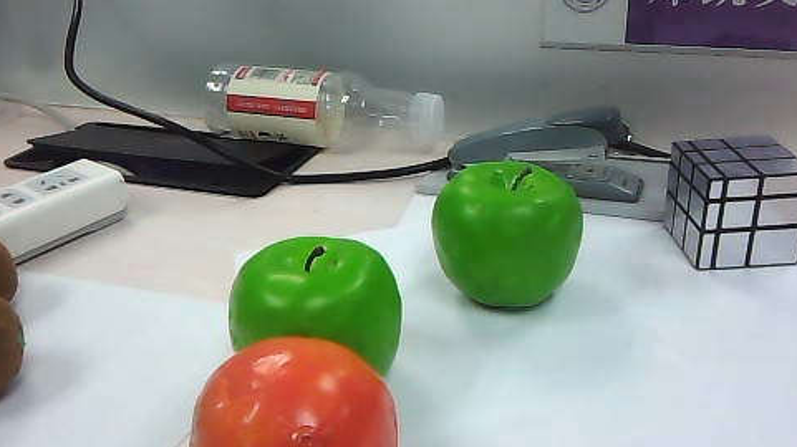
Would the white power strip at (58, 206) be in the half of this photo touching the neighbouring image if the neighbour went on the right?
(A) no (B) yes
A

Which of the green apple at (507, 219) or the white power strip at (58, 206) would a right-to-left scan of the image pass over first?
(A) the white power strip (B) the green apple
B

